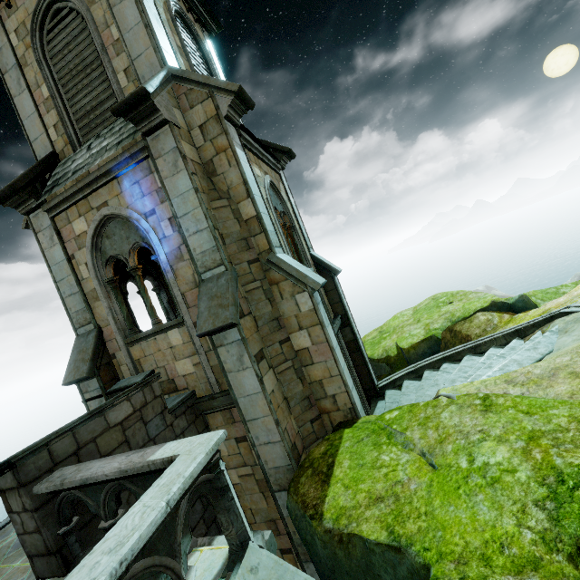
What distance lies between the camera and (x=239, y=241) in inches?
267

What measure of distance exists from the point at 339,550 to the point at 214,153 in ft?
26.0

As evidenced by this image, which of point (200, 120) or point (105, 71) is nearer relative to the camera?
point (200, 120)

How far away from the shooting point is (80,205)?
7234 millimetres

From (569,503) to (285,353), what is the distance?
196 inches

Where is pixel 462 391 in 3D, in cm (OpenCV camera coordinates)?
(296, 175, 498)

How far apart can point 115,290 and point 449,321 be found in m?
11.3

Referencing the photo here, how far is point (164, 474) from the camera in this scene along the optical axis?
2.76 meters

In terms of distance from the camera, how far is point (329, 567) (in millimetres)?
4281

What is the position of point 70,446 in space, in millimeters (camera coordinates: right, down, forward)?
(-3271, 2327, 4316)

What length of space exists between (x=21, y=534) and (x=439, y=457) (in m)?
5.84

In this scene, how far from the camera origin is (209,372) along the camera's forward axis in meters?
6.84

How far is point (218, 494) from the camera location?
3.05 meters

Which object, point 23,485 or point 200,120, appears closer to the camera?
point 23,485

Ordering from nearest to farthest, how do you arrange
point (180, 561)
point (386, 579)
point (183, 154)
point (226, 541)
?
point (180, 561) < point (226, 541) < point (386, 579) < point (183, 154)

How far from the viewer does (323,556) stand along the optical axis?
14.5 ft

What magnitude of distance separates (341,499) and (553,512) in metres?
2.76

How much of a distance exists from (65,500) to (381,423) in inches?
197

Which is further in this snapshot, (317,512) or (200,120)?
(200,120)

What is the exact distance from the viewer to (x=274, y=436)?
6.05 metres

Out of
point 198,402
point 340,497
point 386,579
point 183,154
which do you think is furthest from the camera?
point 198,402

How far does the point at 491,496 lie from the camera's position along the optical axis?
3.35 metres

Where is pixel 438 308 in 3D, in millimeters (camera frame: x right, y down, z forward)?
(6303, 790, 12336)
